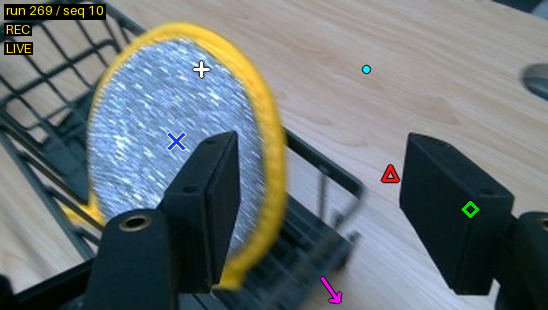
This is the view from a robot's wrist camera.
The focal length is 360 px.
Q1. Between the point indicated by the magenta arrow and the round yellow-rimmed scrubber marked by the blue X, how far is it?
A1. Roughly 13.2 cm

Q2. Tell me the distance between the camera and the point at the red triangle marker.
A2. Roughly 25.2 cm

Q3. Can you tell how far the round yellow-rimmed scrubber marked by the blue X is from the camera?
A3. Roughly 15.7 cm

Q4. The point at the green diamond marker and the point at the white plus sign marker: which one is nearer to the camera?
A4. The point at the green diamond marker

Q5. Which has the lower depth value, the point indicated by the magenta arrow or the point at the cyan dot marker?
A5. The point indicated by the magenta arrow

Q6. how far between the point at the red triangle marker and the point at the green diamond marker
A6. Roughly 18.7 cm

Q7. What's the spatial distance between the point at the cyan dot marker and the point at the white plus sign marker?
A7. Roughly 20.5 cm

